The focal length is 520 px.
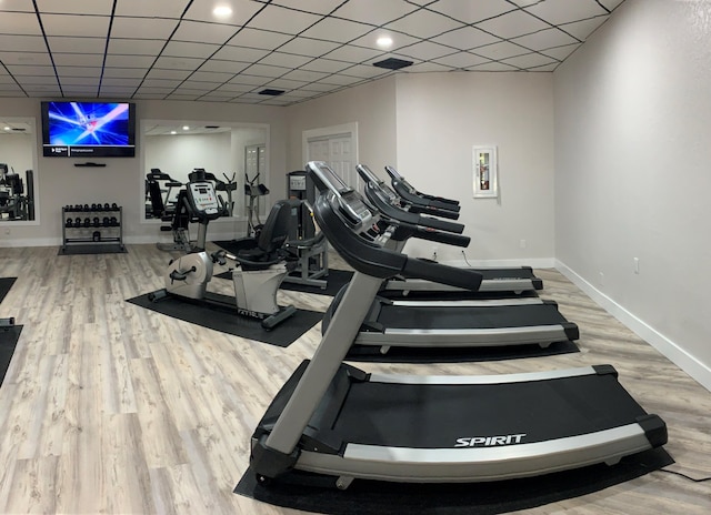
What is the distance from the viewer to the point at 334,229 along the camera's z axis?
5.97ft

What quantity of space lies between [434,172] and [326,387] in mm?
5052

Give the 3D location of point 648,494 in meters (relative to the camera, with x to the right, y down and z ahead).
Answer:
(1.13, 0.91, 2.02)

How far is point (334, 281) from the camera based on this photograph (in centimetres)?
591

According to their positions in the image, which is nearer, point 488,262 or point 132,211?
point 488,262

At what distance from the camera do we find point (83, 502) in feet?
6.41

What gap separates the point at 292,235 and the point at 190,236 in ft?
14.4

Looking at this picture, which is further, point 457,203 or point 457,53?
point 457,53

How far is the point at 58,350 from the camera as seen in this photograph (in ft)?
12.0

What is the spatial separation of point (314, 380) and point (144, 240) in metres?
8.08

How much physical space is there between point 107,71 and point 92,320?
11.6ft

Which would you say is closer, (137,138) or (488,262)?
(488,262)

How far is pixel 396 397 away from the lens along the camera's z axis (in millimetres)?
2480

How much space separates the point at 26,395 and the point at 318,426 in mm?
1868

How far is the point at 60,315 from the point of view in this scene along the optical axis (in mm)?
4512

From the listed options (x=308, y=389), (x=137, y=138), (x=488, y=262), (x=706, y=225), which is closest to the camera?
(x=308, y=389)

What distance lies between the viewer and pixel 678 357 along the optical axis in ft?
11.1

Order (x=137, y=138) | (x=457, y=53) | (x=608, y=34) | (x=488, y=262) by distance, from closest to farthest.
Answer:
(x=608, y=34)
(x=457, y=53)
(x=488, y=262)
(x=137, y=138)

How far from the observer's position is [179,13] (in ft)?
13.7

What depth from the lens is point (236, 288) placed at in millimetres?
4445

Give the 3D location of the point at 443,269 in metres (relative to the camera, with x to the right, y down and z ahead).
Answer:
(0.31, 0.04, 1.81)

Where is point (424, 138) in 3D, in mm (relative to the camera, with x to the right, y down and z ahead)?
(869, -1495, 6551)

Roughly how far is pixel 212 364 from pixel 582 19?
4096 mm
